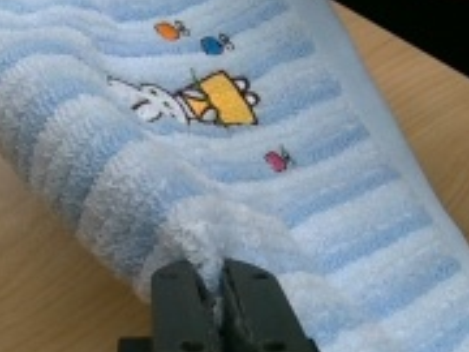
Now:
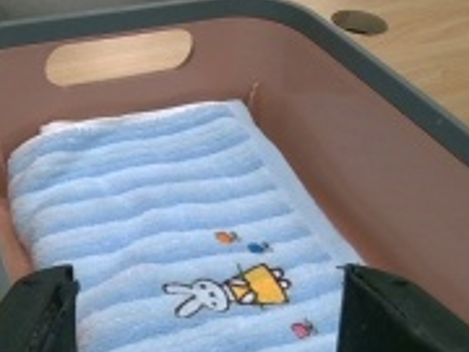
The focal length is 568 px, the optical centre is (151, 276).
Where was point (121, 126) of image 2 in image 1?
out of view
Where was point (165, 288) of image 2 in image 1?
moved
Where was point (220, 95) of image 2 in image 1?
out of view
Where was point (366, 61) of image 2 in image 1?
out of view
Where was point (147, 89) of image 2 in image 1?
out of view
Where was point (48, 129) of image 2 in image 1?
out of view
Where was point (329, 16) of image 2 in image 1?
out of view
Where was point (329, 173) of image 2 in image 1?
out of view
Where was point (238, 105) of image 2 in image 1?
out of view
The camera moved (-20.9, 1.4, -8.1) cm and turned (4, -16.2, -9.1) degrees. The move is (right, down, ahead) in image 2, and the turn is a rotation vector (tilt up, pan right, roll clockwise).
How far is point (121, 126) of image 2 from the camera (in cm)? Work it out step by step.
Same point in image 1: out of view, so can't triangulate
Depth ≈ 31.5 cm
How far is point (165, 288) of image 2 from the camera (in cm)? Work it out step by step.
Same point in image 1: it moved, so can't triangulate
Depth ≈ 24.8 cm
